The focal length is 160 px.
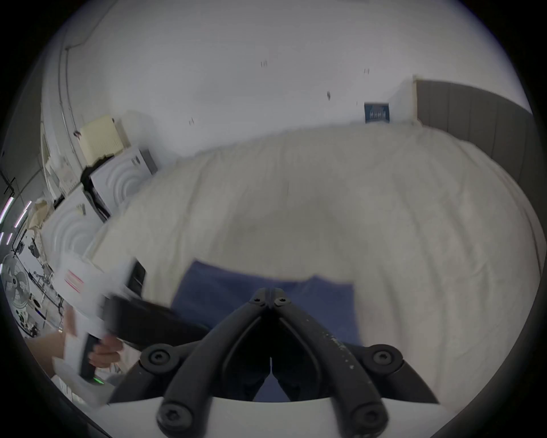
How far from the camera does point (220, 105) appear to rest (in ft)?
2.89

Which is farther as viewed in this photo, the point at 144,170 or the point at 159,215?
the point at 144,170

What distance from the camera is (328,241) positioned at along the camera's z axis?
0.710ft

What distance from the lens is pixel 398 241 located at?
18.0cm

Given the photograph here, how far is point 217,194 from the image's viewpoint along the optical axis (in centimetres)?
40.2

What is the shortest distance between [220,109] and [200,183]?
2.463 feet

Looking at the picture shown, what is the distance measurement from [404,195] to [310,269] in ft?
0.73

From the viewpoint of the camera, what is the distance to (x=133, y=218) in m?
0.49

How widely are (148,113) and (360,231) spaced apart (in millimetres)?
1703

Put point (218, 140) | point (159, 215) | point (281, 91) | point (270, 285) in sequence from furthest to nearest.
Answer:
point (218, 140)
point (281, 91)
point (159, 215)
point (270, 285)

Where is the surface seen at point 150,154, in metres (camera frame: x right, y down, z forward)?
(-1.214, -0.637, 1.205)

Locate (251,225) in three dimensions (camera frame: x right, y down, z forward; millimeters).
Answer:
(-40, 10, 281)

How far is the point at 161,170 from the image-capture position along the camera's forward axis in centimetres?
106.2

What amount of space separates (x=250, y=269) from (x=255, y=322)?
0.492 ft

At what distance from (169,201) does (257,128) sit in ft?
2.52

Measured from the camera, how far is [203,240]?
28.3 centimetres

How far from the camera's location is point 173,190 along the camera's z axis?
1.797ft

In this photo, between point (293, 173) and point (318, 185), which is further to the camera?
point (293, 173)

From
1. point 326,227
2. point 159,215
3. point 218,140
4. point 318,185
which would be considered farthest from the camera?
point 218,140

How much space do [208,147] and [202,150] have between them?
2.94 inches

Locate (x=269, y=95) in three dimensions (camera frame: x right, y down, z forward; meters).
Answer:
(-0.027, -0.762, 0.811)

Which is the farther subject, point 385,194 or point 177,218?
point 177,218

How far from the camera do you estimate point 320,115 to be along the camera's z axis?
2.758 ft
